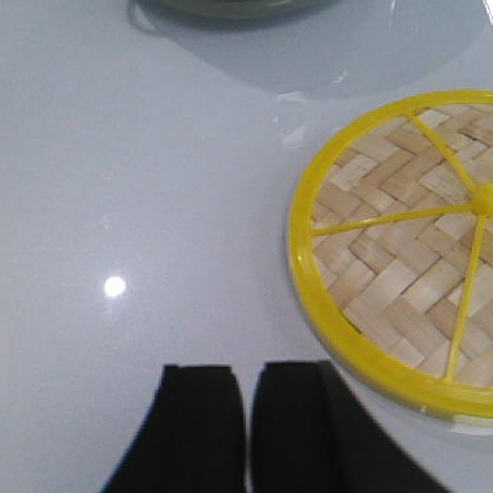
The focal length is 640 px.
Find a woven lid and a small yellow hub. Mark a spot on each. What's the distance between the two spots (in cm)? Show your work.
Woven lid: pixel (475, 236), depth ≈ 34.9 cm
Small yellow hub: pixel (487, 197), depth ≈ 35.2 cm
Gap in the image plane ≈ 2.3 cm
Depth gap = 35.2 - 34.9 = 0.3 cm
Straight-line distance = √(gap in the image plane² + depth gap²) = √(2.3² + 0.3²) = 2.3 cm
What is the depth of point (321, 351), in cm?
36.6
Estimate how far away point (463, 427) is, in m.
0.34
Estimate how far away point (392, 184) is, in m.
0.38
